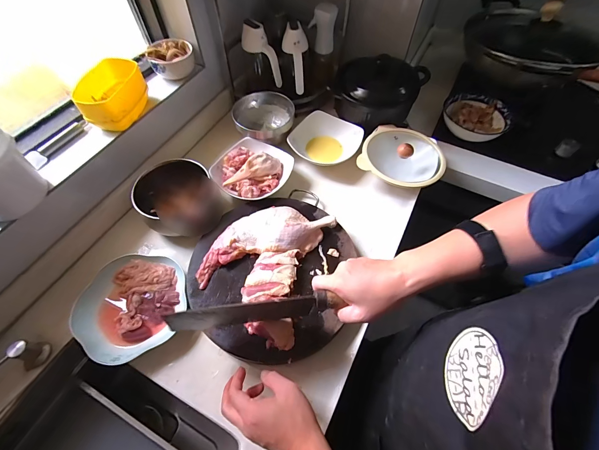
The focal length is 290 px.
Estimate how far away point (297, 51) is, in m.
0.72
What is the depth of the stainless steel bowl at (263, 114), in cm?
76.6
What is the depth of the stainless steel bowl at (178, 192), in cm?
63.6
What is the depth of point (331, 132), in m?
0.73
